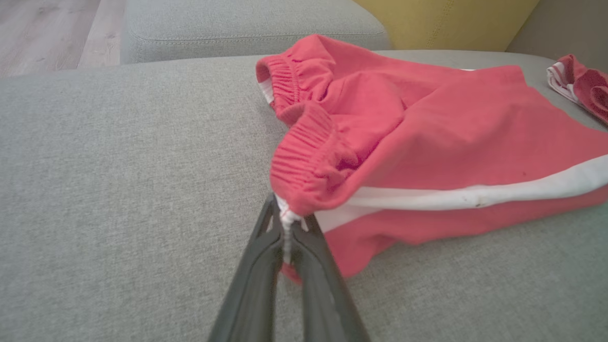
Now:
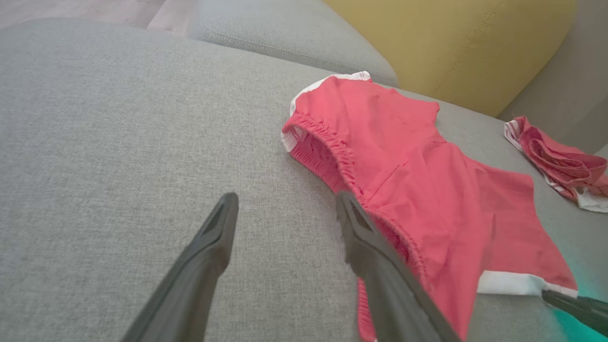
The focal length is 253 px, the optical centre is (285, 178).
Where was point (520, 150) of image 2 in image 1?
[575, 102]
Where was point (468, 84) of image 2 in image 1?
[474, 18]
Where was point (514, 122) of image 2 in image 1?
[559, 65]
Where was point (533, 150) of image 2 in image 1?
[597, 102]
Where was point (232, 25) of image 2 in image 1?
[167, 22]
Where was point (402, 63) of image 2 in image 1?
[387, 9]
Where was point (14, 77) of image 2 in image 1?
out of view
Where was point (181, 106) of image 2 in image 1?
[87, 234]
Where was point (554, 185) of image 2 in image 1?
out of view
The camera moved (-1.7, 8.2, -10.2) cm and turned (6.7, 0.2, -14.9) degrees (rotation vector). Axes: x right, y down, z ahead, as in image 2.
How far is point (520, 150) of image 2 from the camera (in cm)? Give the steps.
Same point in image 1: (575, 102)
Lens distortion: too large to triangulate
Depth ≈ 40.2 cm
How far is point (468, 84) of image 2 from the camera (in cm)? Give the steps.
Same point in image 1: (474, 18)
Lens distortion: too large to triangulate
Depth ≈ 64.8 cm
